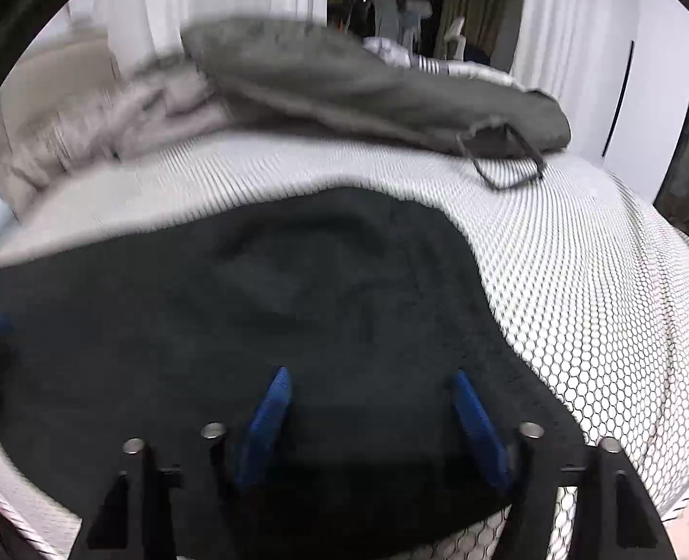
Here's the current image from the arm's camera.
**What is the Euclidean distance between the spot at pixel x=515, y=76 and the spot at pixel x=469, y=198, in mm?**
1450 mm

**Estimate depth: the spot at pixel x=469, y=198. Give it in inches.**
13.3 in

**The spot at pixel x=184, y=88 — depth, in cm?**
50.1 cm

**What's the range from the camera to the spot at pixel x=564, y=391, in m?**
0.150 m

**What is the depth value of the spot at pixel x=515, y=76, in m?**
1.111 m

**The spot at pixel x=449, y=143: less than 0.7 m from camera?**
Yes

